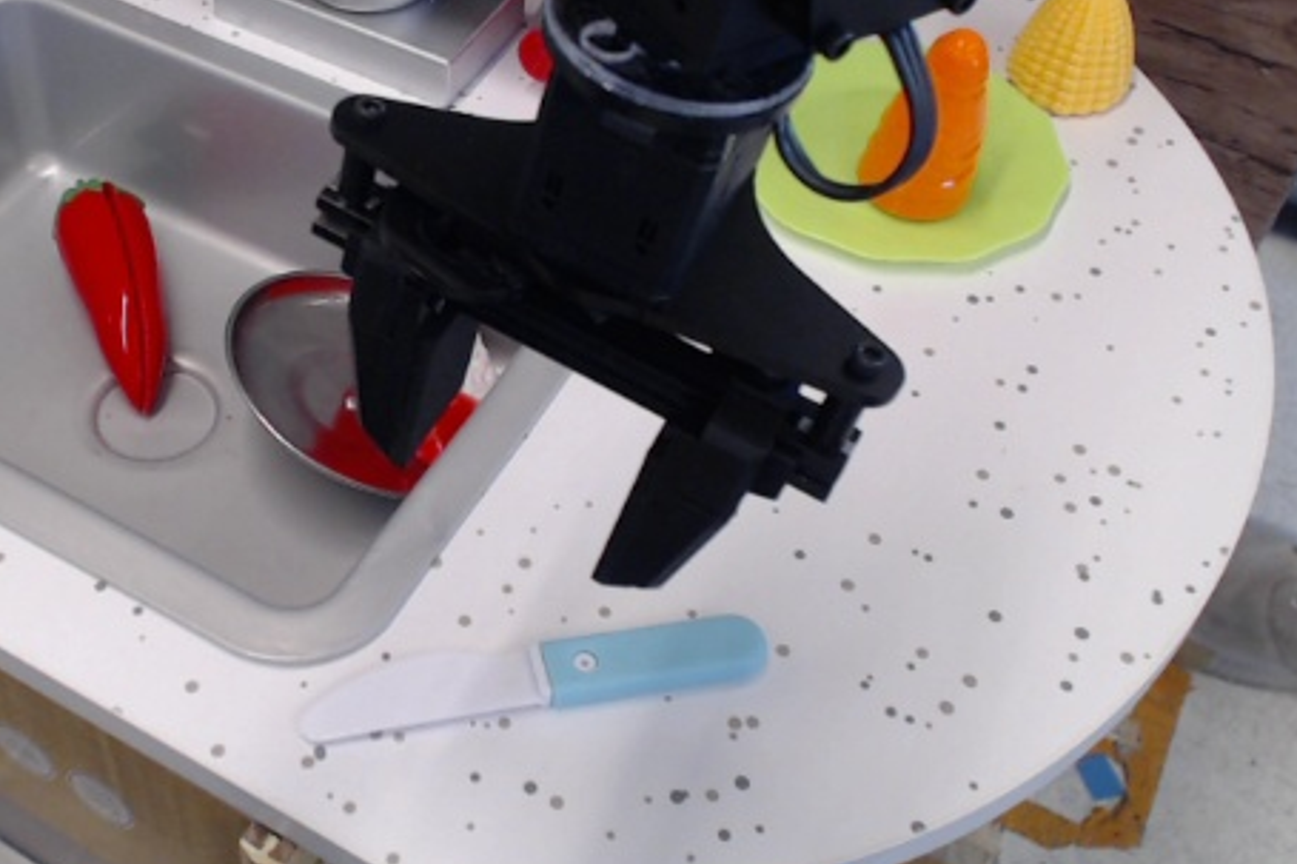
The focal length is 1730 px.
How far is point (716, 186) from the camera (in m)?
0.260
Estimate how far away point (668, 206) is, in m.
0.259
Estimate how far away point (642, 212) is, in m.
0.262
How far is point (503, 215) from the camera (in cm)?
28.2
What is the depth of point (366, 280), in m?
0.297
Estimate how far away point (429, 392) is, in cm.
33.3
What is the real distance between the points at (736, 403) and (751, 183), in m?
0.041
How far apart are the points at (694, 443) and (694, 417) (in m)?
0.005
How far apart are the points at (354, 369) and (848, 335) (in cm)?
8.8
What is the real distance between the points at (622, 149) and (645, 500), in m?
0.069
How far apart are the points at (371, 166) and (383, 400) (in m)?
0.044
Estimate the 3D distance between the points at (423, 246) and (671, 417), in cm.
5.0
